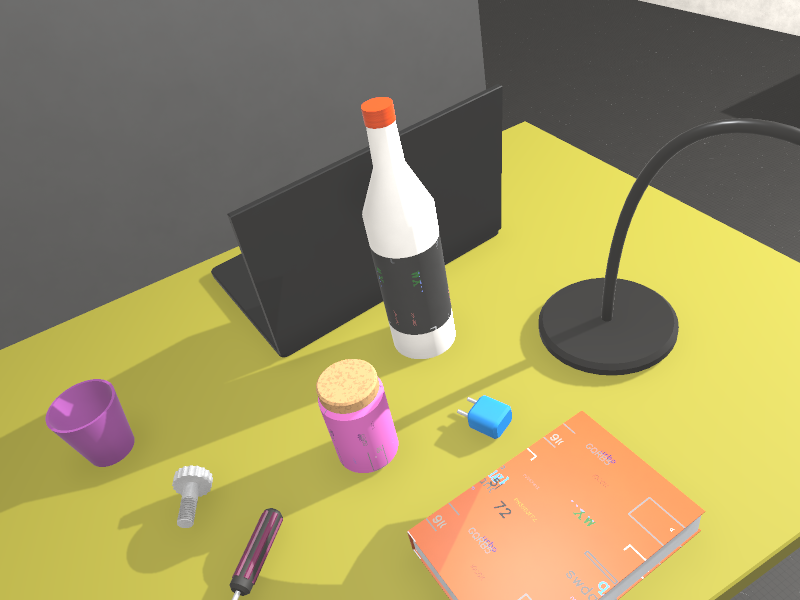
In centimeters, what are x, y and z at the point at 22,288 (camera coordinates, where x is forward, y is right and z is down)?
(104.4, -59.2, -1.8)

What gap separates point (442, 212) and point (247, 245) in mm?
266

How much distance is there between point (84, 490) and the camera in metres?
0.719

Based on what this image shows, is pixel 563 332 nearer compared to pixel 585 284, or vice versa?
pixel 563 332

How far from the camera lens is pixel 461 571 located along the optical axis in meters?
0.547

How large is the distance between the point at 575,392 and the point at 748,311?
0.227 meters

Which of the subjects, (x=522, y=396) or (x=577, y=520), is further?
(x=522, y=396)

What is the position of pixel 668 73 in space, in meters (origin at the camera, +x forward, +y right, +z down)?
(3.216, 1.296, -1.094)

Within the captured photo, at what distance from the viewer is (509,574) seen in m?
0.538

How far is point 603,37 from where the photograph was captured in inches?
144.78

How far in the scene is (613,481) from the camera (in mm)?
584

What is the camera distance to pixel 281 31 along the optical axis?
1.032m

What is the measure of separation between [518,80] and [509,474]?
10.376 feet

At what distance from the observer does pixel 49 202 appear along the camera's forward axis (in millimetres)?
998

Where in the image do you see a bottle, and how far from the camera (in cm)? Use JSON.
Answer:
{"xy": [405, 242], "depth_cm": 67.2}

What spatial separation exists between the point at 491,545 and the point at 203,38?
816mm

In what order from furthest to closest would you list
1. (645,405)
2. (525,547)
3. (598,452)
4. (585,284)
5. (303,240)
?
(585,284) → (303,240) → (645,405) → (598,452) → (525,547)

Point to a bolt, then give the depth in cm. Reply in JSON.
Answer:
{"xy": [190, 490], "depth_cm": 66.2}

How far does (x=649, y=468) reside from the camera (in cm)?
58.8
